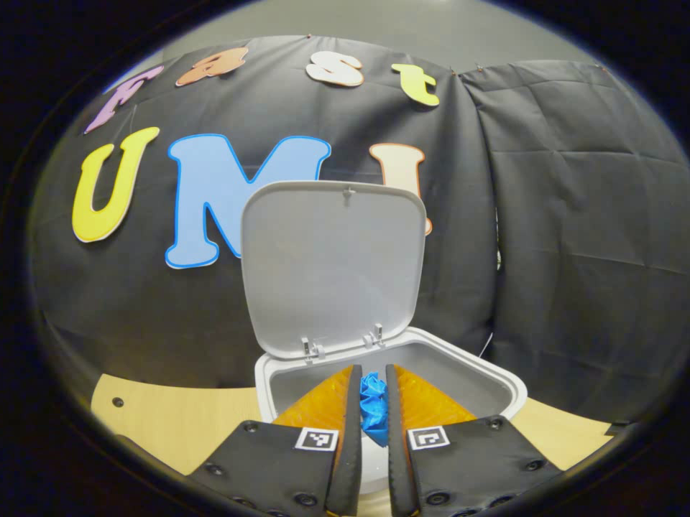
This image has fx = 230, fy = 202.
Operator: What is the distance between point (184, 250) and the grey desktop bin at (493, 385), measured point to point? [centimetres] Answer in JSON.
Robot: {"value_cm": 63.5}
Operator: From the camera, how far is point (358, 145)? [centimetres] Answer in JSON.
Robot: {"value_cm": 62.6}
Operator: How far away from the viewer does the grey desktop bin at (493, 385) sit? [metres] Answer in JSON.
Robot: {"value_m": 0.169}
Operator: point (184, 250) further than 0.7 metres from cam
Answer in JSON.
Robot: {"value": false}
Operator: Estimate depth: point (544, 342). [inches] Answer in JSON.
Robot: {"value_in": 21.7}
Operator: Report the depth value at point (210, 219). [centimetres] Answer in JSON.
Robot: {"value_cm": 47.8}
